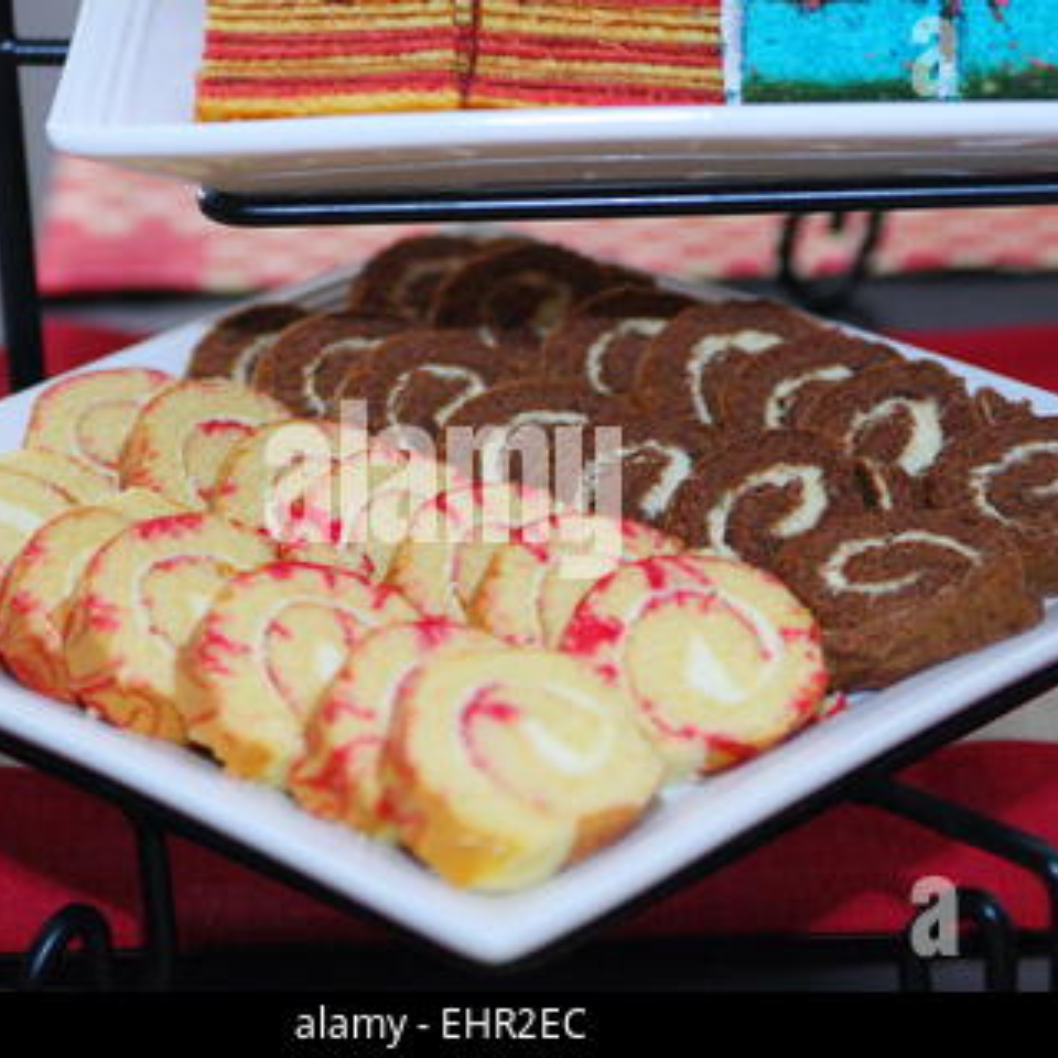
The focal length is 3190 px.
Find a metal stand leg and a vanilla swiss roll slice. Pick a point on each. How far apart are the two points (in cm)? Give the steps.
Metal stand leg: pixel (1010, 851), depth: about 74.3 cm
Vanilla swiss roll slice: pixel (514, 765), depth: about 68.2 cm
Offset across the image: about 11.9 cm
Depth offset = 74.3 - 68.2 = 6.1 cm
Distance = sqrt(offset across the image^2 + depth offset^2) = sqrt(11.9^2 + 6.1^2) = 13.4 cm
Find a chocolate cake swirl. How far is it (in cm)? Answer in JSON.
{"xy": [907, 590], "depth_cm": 76.7}
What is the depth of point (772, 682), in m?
0.726
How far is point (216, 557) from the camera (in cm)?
78.2
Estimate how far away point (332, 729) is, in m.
0.697
